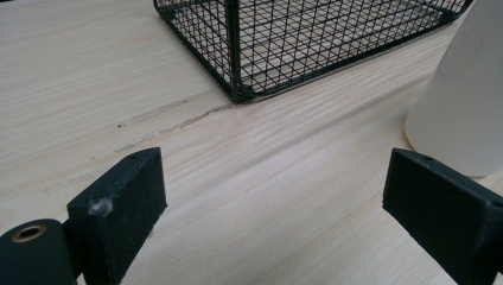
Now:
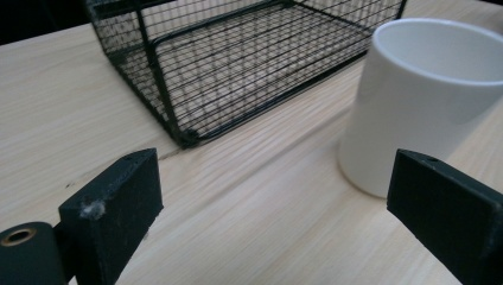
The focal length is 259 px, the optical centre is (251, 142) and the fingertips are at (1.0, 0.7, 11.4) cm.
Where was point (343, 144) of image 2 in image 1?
[410, 116]
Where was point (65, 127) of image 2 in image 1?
[116, 72]
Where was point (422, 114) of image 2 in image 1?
out of view
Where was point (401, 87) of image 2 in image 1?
out of view
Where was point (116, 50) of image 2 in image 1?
[167, 5]
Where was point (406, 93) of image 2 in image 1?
out of view
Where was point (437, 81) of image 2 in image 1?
out of view
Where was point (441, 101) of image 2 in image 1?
out of view
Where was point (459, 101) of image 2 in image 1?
out of view
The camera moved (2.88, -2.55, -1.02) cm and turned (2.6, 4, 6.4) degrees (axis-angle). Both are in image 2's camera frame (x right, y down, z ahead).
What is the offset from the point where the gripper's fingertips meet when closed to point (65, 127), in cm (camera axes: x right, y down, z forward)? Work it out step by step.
In image 1: (116, 72)
Lens distortion: small
Without the rotation = (116, 72) rotated by (-2.6, -4, -6.4) degrees = (87, 99)
Disparity in y = 99 - 127 = -28 px
Pixels from centre = 99 - 142 = -43 px
Depth = (focal length * move down - pixels from centre * move ahead) / disparity = (259 * (-2.55) - (-43) * (-1.02)) / (-28) = (-660.45 - 43.86) / (-28) = -704.31 / (-28) = 25.2 cm
Right of the camera: about -18.4 cm
Down from the camera: about -1.5 cm
From the fingertips = (right, down, depth) - fingertips = (-18.4, -1.5, 25.2) - (1.0, 0.7, 11.4) = (-19.4, -2.2, 13.8) cm
Between the fingers? no
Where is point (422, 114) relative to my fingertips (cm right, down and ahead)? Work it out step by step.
In image 1: out of view, so can't triangulate
Depth by eye: about 12.8 cm
Right of the camera = (x - centre x) * depth / focal length = (422 - 251) * 12.8 / 259 = 8.5 cm
Down from the camera = (y - centre y) * depth / focal length = (114 - 142) * 12.8 / 259 = -1.4 cm
From the fingertips = (right, down, depth) - fingertips = (8.5, -1.4, 12.8) - (1.0, 0.7, 11.4) = (7.5, -2.1, 1.4) cm
Between the fingers? no
